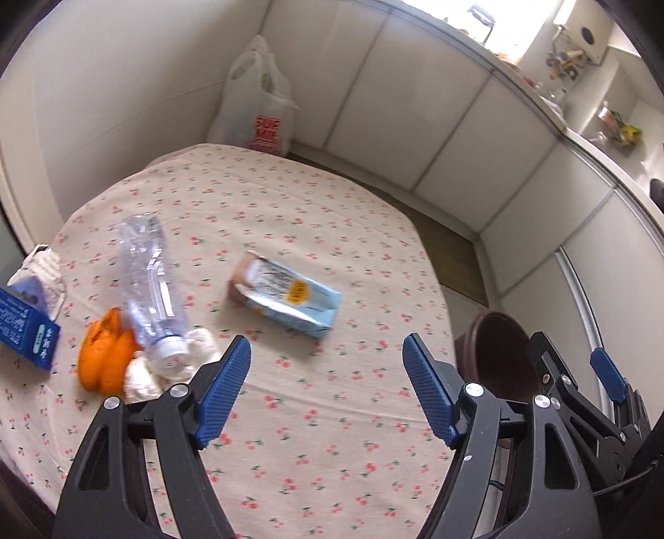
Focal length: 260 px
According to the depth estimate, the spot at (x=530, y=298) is 64.8 cm from the camera.
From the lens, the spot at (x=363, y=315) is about 32.8 cm away.
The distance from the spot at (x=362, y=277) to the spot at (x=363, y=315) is 6.2 cm.
